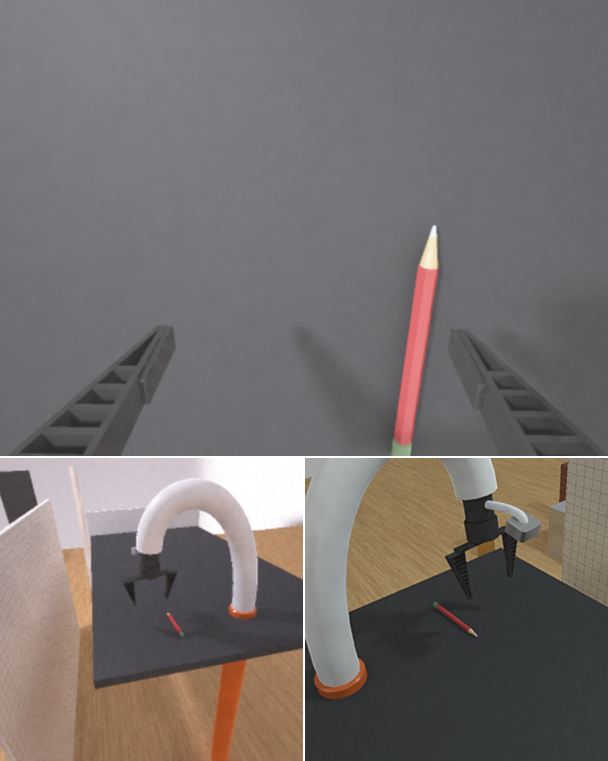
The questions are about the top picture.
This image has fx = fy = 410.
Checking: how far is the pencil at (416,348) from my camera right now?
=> 22.5 centimeters
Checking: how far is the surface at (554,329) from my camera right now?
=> 23.4 centimeters
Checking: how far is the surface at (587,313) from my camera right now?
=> 23.2 centimeters
